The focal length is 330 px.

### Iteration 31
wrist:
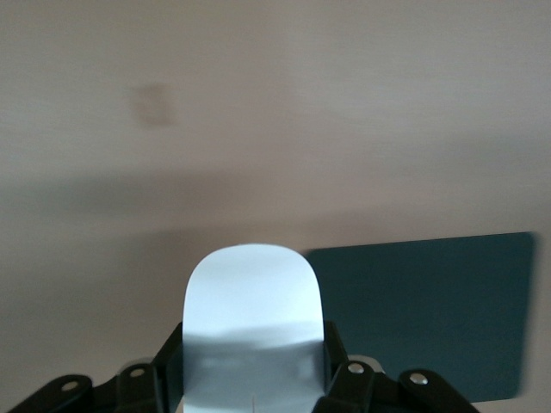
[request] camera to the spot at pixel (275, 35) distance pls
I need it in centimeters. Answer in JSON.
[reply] {"result_cm": 23.4}

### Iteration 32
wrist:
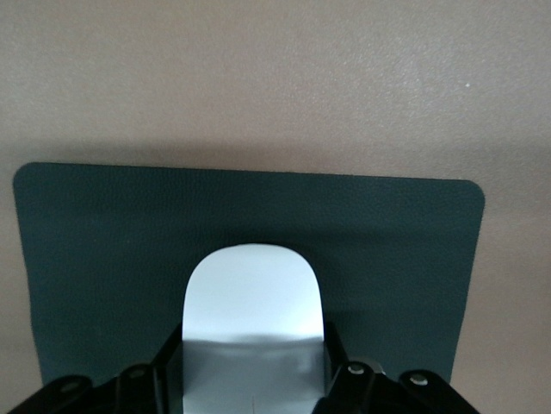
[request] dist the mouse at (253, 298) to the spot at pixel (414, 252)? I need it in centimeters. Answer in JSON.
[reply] {"result_cm": 7.7}
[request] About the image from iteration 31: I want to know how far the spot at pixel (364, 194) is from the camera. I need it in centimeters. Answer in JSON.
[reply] {"result_cm": 26.3}
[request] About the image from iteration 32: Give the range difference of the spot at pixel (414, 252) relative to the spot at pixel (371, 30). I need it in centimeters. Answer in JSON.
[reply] {"result_cm": 2.3}
